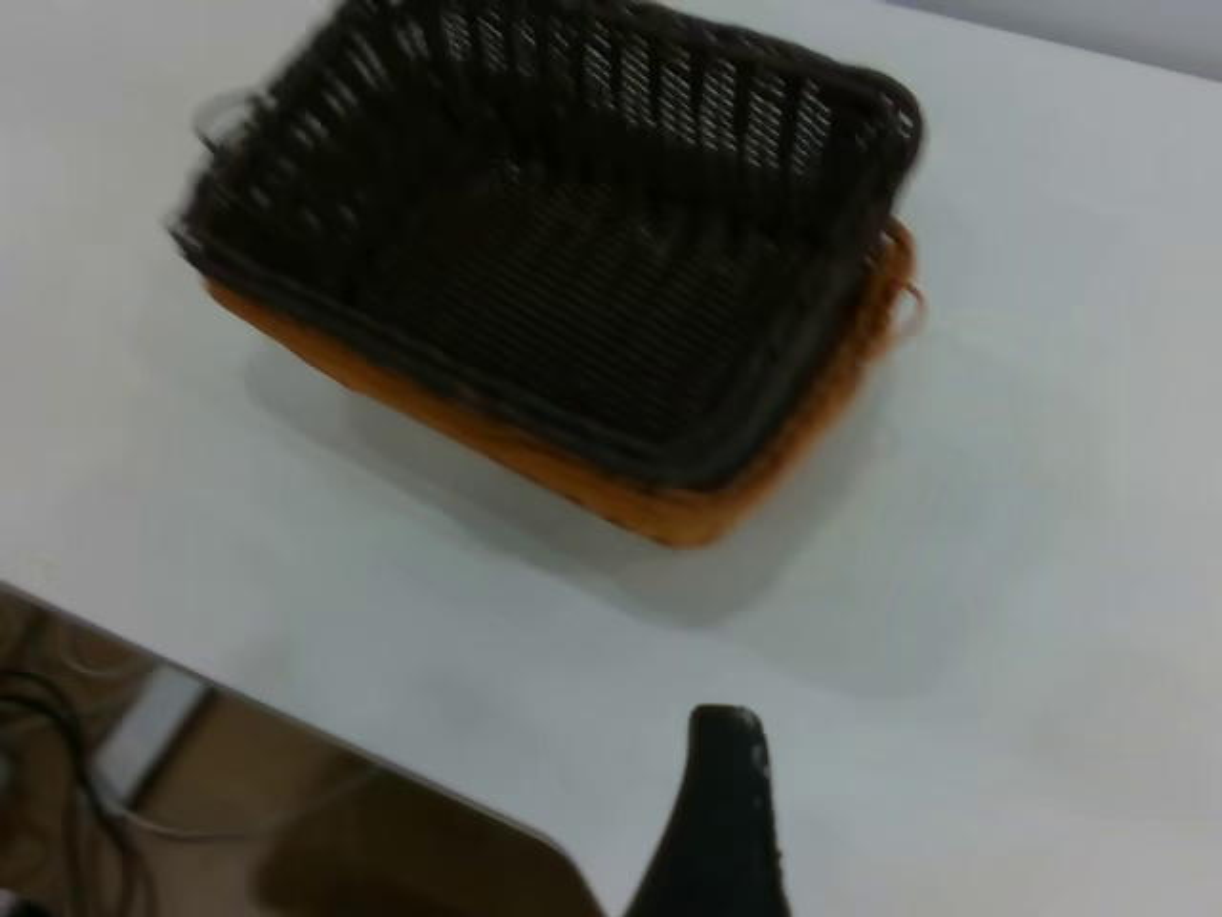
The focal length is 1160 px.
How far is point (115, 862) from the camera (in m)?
1.172
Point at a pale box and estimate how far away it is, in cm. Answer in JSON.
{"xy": [115, 738], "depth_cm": 123.4}
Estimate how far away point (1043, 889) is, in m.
0.451
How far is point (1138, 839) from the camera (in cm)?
45.8
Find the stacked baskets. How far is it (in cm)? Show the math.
Pixel: (554, 268)
Edge pixels: (290, 63), (871, 362)
Size in pixels = √((871 − 290)² + (362 − 63)²) = 653 px
True size ≈ 30.5 cm
Depth = focal length × true size / size in pixels = 1160 × 30.5 / 653 = 54.2 cm
